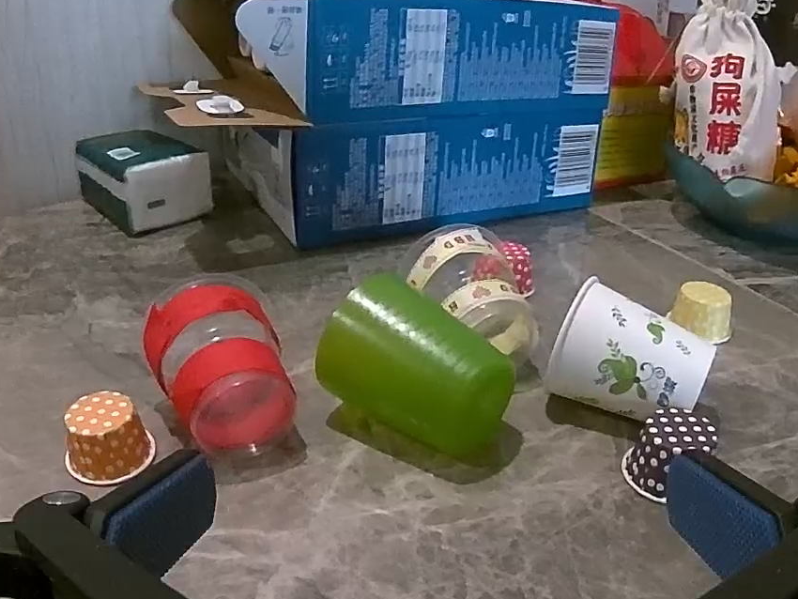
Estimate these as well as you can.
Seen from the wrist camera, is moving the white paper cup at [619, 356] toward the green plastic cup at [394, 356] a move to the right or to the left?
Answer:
left
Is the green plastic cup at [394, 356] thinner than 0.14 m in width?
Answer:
yep
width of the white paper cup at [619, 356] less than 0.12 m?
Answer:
yep
